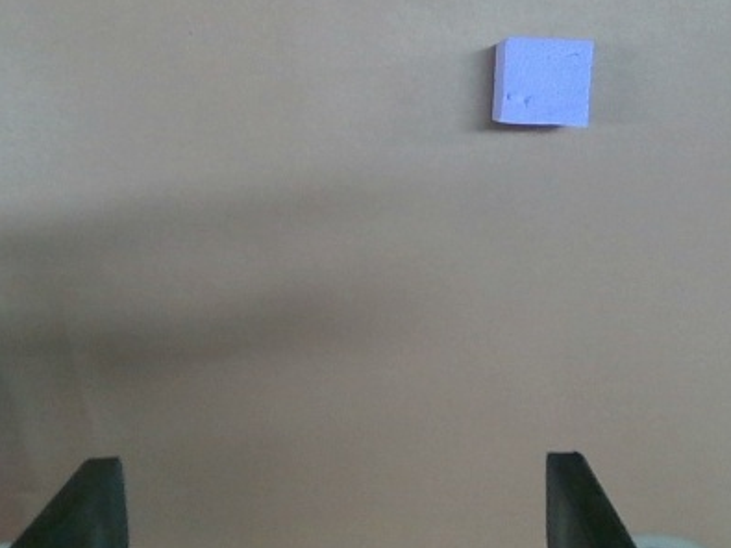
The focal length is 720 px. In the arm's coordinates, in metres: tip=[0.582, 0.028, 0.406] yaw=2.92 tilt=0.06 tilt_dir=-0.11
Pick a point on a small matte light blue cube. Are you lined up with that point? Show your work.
Small matte light blue cube: pixel (543, 71)
Going straight down, the gripper lands at: (396, 214)
Gap right in the image ≈ 0.104 m
Gap up in the image ≈ 0.107 m
Image right, in the arm's axes = (cos(yaw), sin(yaw)) = (cos(2.92), sin(2.92)) = (-0.976, 0.220)
Image up, in the arm's axes = (-sin(yaw), cos(yaw)) = (-0.220, -0.976)
Move = gap right × image right + gap up × image up = 0.104 × (-0.976, 0.220) + 0.107 × (-0.220, -0.976) = (-0.125, -0.082) m
Target = tip + move = (0.582, 0.028) + (-0.125, -0.082) = (0.457, -0.054) m
Distance to move = √((-0.125)² + (-0.082)²) = 0.149 m
Lined up (within 0.02 m)? 0.149 ≥ 0.02, so no
